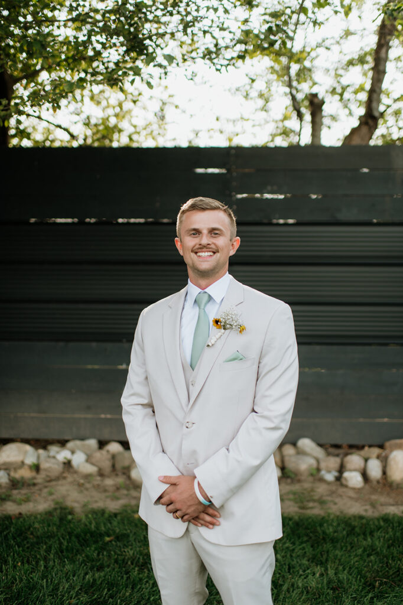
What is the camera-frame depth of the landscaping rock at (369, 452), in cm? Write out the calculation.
Edge pixels: (358, 452), (382, 452)
Physical size across the view ~ 23.0 cm
Size in pixels = 382 - 358 = 24 px
Focal length ~ 500 px
Distance = focal length * physical size / size in pixels = 500 * 23.0 / 24 = 479.2 cm
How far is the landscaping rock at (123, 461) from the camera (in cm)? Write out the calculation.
Edge pixels: (113, 465), (132, 457)
Physical size across the view ~ 19.1 cm
Size in pixels = sqrt((132 - 113)**2 + (465 - 457)**2) = 21 px
Distance = focal length * physical size / size in pixels = 500 * 19.1 / 21 = 454.8 cm
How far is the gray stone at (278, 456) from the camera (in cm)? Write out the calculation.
Edge pixels: (277, 448), (281, 468)
Physical size across the view ~ 19.6 cm
Size in pixels = sqrt((281 - 277)**2 + (468 - 448)**2) = 20 px
Distance = focal length * physical size / size in pixels = 500 * 19.6 / 20 = 490.0 cm
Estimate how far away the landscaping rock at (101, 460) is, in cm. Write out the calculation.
Edge pixels: (101, 449), (101, 474)
Physical size across the view ~ 23.3 cm
Size in pixels = 474 - 449 = 25 px
Distance = focal length * physical size / size in pixels = 500 * 23.3 / 25 = 466.0 cm
